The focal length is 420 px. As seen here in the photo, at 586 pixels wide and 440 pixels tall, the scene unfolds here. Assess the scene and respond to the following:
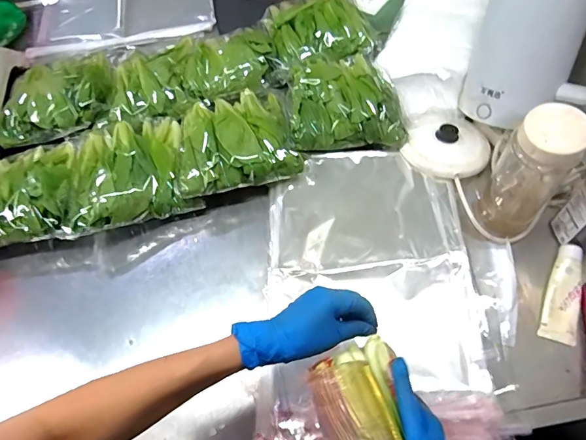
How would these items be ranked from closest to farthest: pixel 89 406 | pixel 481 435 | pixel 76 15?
pixel 89 406
pixel 481 435
pixel 76 15

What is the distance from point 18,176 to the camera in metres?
0.679

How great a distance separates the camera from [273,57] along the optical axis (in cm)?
75.2

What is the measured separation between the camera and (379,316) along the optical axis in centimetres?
55.3

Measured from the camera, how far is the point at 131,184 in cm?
64.7

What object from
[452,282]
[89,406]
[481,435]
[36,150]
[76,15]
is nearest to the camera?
[89,406]

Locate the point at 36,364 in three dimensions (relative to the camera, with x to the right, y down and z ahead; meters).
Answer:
(-0.366, 0.206, 0.605)

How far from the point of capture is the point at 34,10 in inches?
40.76

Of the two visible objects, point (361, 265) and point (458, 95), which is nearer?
point (361, 265)

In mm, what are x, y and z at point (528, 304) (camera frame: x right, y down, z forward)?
(318, 114, 574)

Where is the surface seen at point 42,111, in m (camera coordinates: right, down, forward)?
(-0.448, -0.194, 0.760)

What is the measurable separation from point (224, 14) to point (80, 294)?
752 millimetres

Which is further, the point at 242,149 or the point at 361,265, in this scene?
the point at 242,149

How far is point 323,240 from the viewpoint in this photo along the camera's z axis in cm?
62.5

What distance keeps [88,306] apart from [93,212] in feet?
0.469

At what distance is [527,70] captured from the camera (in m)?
0.666

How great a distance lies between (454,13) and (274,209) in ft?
1.580

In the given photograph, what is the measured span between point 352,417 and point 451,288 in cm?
27.2

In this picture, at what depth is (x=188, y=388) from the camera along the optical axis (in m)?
0.405

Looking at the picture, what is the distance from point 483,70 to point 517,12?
0.306 ft

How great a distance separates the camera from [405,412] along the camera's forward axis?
371 mm

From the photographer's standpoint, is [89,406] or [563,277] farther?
[563,277]

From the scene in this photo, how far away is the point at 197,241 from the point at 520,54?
58.9 centimetres
